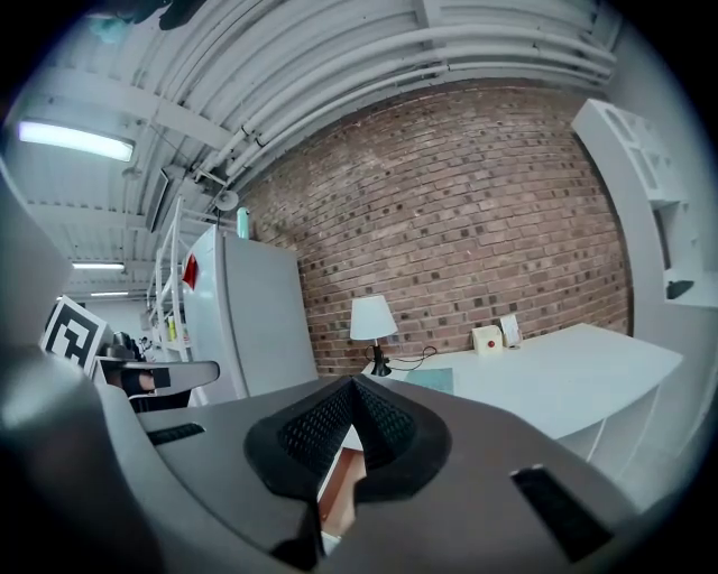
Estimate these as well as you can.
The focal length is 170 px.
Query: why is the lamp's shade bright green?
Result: the lamp's shade is actually white, not green.
Query: The surface at (336, 329) or the surface at (503, 346), farther from camera?
Result: surface at (336, 329)
Query: What distance is there between the surface at (220, 241) and the small white box at (487, 339) in m? A rough figure will do. Number only.
Result: 1.20
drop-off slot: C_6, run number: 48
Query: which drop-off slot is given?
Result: the drop-off slot is C_6.
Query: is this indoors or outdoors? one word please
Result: indoors
Query: Say whether the surface at (290, 370) sits closer to the lens than the surface at (357, 320) does. Answer yes or no.
Result: no
Query: Compared with the surface at (220, 241), is the surface at (310, 170) closer to the camera? Answer yes or no.
Result: no
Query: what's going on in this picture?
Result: a fisheye view past a dark gripper shows a room with a brick wall, a lamp, a white table and a tall pale cabinet or fridge.
